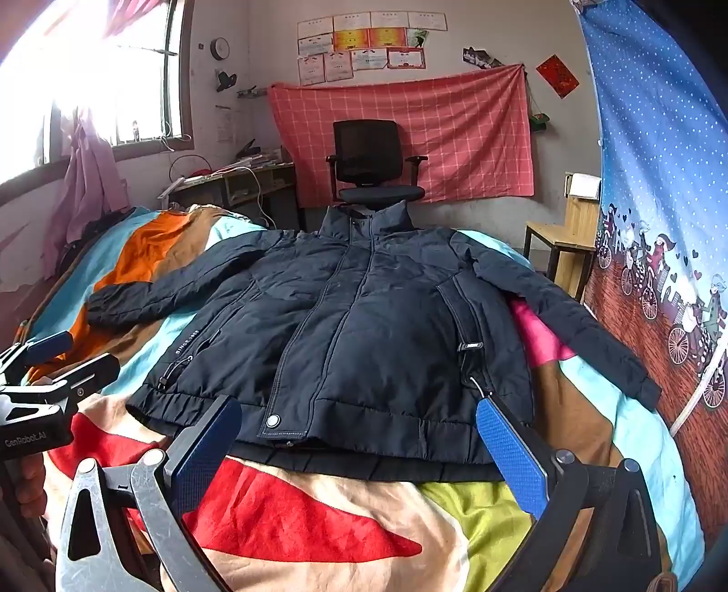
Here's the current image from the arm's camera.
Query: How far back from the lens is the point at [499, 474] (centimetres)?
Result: It's about 18.3 centimetres away.
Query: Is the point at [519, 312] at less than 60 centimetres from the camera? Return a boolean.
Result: true
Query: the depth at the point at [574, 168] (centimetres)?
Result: 151.6 centimetres from the camera.
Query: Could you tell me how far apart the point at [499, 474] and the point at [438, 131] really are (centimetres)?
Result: Roughly 206.9 centimetres.
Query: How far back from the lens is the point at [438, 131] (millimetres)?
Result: About 1608 millimetres from the camera.
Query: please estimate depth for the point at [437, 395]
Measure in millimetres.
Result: Depth: 218 millimetres.
